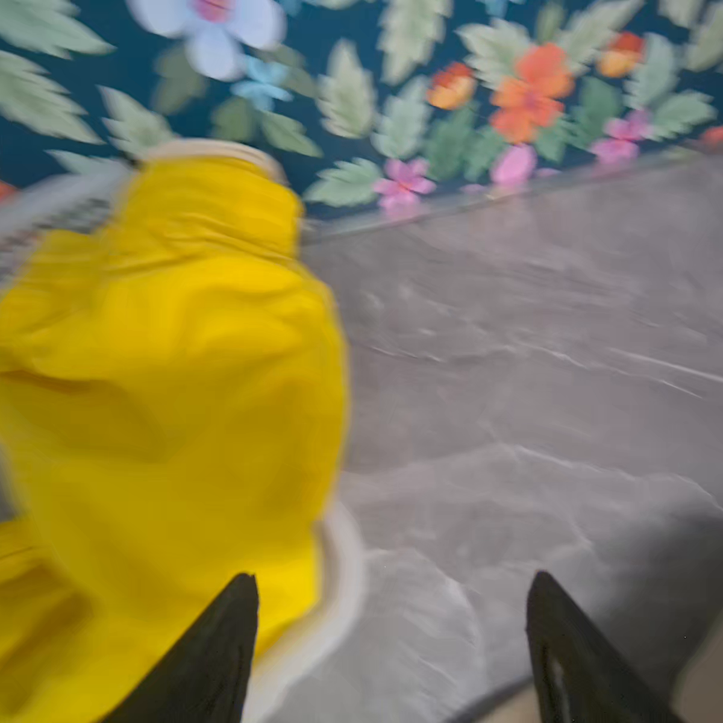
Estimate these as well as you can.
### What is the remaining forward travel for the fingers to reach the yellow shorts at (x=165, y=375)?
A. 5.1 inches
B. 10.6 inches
A.

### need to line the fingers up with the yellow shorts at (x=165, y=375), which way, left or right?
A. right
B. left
B.

